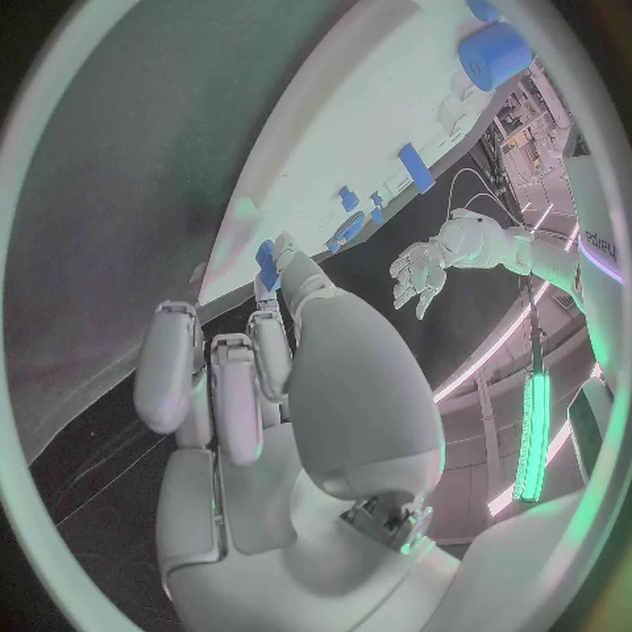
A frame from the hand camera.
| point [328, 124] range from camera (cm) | 6.1 |
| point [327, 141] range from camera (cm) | 7.1 |
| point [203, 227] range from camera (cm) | 9.0 |
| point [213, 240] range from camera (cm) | 10.9 |
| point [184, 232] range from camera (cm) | 8.1 |
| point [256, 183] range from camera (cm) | 7.8 |
